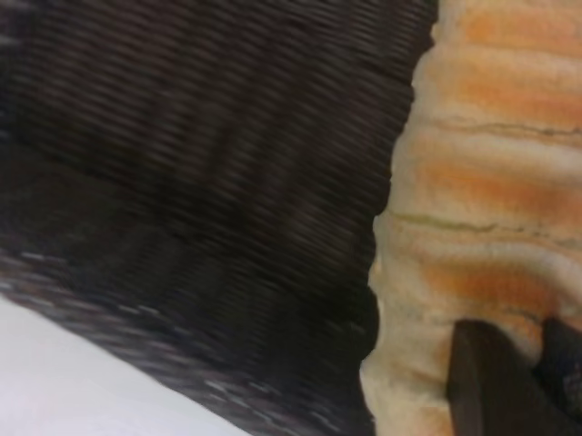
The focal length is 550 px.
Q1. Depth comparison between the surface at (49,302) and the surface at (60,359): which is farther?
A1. surface at (60,359)

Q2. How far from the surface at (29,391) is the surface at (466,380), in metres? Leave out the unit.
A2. 0.285

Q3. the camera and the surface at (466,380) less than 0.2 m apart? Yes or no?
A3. Yes

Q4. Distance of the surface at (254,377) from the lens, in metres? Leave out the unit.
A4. 0.216

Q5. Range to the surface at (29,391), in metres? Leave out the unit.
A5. 0.317

